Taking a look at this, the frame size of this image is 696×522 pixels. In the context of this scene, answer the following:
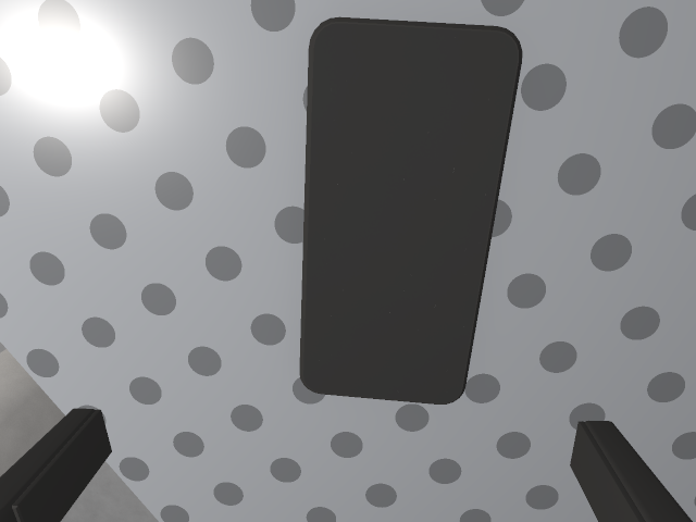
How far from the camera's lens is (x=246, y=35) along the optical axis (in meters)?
0.156

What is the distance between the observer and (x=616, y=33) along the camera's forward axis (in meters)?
0.149

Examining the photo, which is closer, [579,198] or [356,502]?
[579,198]

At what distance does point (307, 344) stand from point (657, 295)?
0.457 ft

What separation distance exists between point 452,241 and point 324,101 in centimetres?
6.7

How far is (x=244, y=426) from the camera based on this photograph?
0.212 metres

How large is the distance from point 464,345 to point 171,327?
0.124 meters

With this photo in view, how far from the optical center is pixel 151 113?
0.548ft

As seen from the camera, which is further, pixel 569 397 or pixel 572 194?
pixel 569 397

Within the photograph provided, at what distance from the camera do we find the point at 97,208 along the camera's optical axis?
0.593ft

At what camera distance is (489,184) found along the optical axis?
0.524 ft

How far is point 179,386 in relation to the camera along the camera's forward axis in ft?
0.678

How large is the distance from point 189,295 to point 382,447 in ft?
0.365

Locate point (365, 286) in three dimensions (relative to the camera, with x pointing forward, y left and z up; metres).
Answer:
(0.176, -0.007, -0.010)

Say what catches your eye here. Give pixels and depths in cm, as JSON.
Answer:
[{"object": "phone", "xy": [400, 201], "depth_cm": 16.4}]

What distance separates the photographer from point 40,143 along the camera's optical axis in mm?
173

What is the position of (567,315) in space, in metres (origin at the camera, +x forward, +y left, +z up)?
(0.183, -0.088, -0.022)
